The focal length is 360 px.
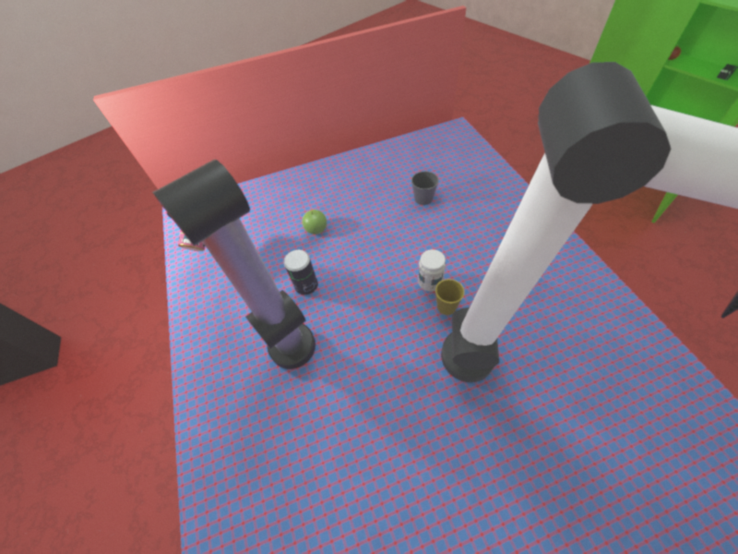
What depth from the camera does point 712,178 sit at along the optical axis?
0.35 m

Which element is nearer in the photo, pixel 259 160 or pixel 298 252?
pixel 298 252

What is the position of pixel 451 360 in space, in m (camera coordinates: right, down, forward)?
(0.187, 0.189, 0.815)

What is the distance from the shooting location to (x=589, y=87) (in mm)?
338

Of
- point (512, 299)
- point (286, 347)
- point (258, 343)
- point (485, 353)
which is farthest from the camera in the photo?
point (258, 343)

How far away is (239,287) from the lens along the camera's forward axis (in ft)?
2.05

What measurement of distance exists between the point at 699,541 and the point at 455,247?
75.9 cm

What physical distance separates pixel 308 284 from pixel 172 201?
1.660 feet

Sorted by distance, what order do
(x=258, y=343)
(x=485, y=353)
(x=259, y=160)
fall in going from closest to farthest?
(x=485, y=353)
(x=258, y=343)
(x=259, y=160)

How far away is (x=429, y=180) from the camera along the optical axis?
113.7cm

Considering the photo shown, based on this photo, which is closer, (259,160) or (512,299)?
(512,299)

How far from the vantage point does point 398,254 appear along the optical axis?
1.04 m

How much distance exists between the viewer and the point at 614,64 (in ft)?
1.15

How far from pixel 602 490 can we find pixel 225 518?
0.73 meters

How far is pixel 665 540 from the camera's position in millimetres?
637

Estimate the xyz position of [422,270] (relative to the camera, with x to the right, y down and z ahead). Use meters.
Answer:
(0.133, -0.017, 0.903)

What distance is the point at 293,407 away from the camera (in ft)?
2.68

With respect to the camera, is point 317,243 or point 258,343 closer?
point 258,343

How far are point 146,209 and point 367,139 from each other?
162.1cm

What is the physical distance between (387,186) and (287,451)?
2.748ft

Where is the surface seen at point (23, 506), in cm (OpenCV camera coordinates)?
(-130.4, 86.5, 136.2)

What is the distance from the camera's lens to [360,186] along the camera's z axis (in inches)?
47.88

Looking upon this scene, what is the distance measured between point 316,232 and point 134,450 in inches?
47.30
